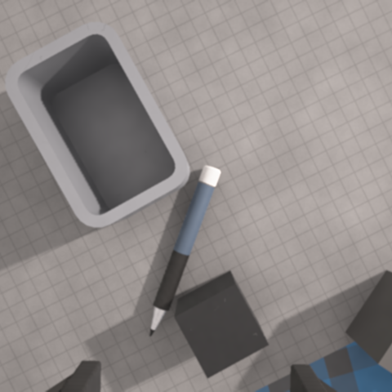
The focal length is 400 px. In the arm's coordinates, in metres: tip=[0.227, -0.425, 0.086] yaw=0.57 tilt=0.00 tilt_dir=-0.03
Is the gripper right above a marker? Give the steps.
Marker: at (184, 244)
Where the gripper would land: (197, 284)
Gap right in the image: about -0.009 m
Gap up in the image: about 0.030 m
Image right, in the arm's axes = (cos(yaw), sin(yaw)) = (cos(0.57), sin(0.57)) = (0.842, 0.540)
Image up, in the arm's axes = (-sin(yaw), cos(yaw)) = (-0.540, 0.842)
Move = gap right * image right + gap up * image up = -0.009 * (0.842, 0.540) + 0.030 * (-0.540, 0.842) = (-0.024, 0.020) m
Target = tip + move = (0.227, -0.425) + (-0.024, 0.020) = (0.203, -0.405) m
Distance to move = sqrt((-0.024)^2 + 0.020^2) = 0.031 m
Lined up (within 0.02 m)? 0.031 >= 0.02, so no
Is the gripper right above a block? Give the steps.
Block: at (219, 324)
Where the gripper would land: (197, 284)
Gap right in the image: about 0.014 m
Gap up in the image: about -0.014 m
Image right, in the arm's axes = (cos(yaw), sin(yaw)) = (cos(0.57), sin(0.57)) = (0.842, 0.540)
Image up, in the arm's axes = (-sin(yaw), cos(yaw)) = (-0.540, 0.842)
Move = gap right * image right + gap up * image up = 0.014 * (0.842, 0.540) + (-0.014) * (-0.540, 0.842) = (0.019, -0.004) m
Target = tip + move = (0.227, -0.425) + (0.019, -0.004) = (0.246, -0.429) m
Distance to move = sqrt(0.019^2 + (-0.004)^2) = 0.019 m
Lined up (within 0.02 m)? 0.019 < 0.02, so yes
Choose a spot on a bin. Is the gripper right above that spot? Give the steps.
Bin: at (97, 125)
Where the gripper would land: (197, 284)
Gap right in the image: about -0.071 m
Gap up in the image: about 0.110 m
Image right, in the arm's axes = (cos(yaw), sin(yaw)) = (cos(0.57), sin(0.57)) = (0.842, 0.540)
Image up, in the arm's axes = (-sin(yaw), cos(yaw)) = (-0.540, 0.842)
Move = gap right * image right + gap up * image up = -0.071 * (0.842, 0.540) + 0.110 * (-0.540, 0.842) = (-0.119, 0.054) m
Target = tip + move = (0.227, -0.425) + (-0.119, 0.054) = (0.108, -0.371) m
Distance to move = sqrt((-0.119)^2 + 0.054^2) = 0.131 m
Lined up (within 0.02 m)? 0.131 >= 0.02, so no
